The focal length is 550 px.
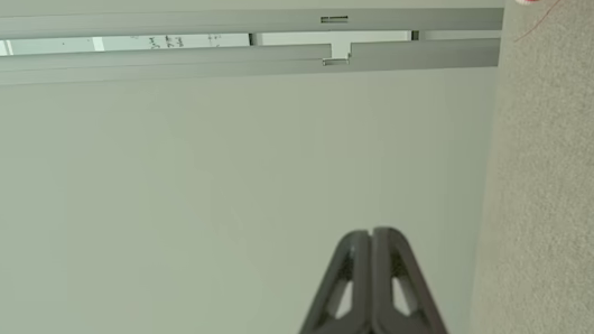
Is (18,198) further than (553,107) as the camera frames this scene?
Yes

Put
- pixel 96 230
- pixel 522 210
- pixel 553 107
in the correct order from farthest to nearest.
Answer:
1. pixel 96 230
2. pixel 522 210
3. pixel 553 107

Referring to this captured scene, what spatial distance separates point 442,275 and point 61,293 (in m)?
0.606

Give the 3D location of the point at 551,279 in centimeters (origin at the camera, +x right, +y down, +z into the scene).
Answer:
(14.1, 6.2, 29.0)

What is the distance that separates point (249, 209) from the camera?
2.728 ft

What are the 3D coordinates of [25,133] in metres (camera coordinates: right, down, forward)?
(-0.361, -0.043, 0.782)

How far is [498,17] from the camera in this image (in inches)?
27.95

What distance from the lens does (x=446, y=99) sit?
2.483 ft

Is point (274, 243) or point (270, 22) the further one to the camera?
point (274, 243)

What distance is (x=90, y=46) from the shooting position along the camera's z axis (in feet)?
2.393

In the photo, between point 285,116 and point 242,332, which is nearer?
point 285,116

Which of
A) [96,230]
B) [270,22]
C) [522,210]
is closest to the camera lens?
[522,210]

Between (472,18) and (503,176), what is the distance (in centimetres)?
39.1

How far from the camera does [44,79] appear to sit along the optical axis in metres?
0.745

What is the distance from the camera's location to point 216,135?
2.564 feet

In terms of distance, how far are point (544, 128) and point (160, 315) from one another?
2.486ft

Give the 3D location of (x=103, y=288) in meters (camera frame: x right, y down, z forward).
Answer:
(-0.301, 0.192, 0.894)

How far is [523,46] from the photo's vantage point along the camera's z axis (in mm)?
342

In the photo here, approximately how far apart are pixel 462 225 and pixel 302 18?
1.290ft

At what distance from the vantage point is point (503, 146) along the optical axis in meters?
0.389

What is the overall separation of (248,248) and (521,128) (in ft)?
1.905

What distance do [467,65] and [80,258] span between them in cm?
63.7

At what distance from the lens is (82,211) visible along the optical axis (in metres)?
0.834
